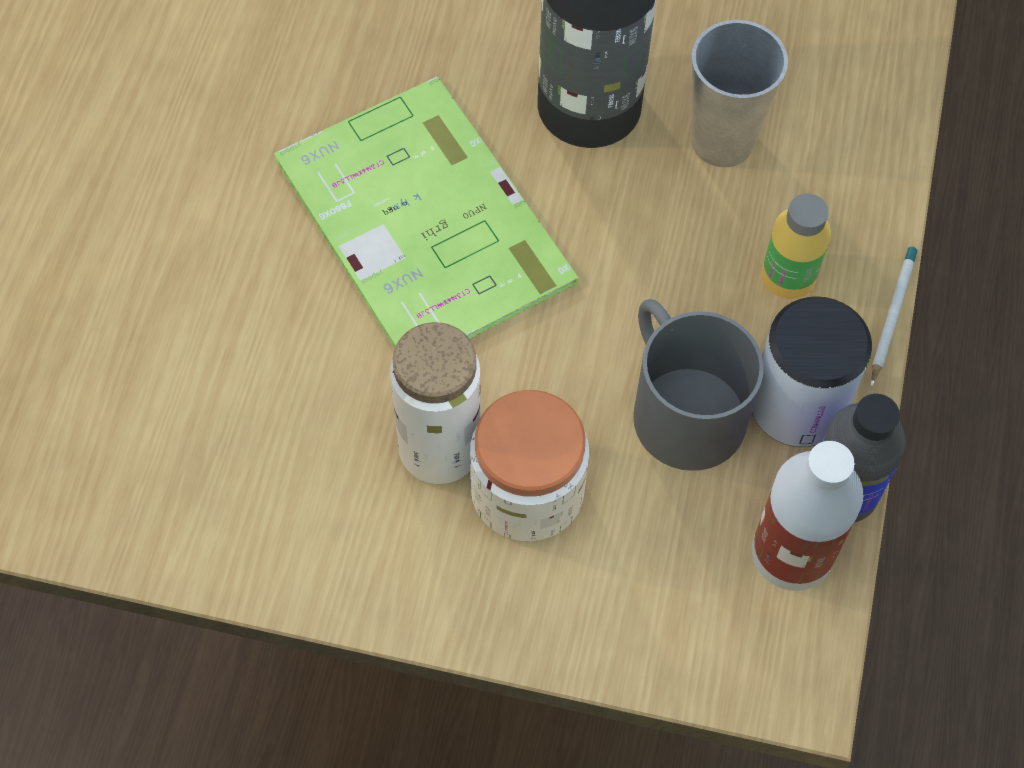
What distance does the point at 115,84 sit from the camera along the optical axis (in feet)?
4.87

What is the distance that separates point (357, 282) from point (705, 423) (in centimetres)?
31.2

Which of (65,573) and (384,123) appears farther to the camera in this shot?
(384,123)

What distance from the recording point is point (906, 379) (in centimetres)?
234.8

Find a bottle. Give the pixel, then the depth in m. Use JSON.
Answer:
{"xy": [797, 247], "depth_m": 1.335}

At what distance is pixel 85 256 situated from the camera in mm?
1408

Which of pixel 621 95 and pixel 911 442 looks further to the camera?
pixel 911 442

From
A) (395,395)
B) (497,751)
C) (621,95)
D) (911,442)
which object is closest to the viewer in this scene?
(395,395)

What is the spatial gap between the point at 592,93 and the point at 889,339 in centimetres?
30.4

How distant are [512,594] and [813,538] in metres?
0.23

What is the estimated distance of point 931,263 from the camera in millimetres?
2429

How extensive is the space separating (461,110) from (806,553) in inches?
19.31

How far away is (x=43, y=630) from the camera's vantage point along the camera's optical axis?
7.143ft

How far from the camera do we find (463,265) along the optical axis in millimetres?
1398

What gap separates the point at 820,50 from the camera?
4.950 feet

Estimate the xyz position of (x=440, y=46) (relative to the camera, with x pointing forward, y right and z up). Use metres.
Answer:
(1.506, -0.061, 0.289)

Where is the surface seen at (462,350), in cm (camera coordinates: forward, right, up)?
(120.3, -3.4, 2.3)

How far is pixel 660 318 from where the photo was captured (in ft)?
4.26
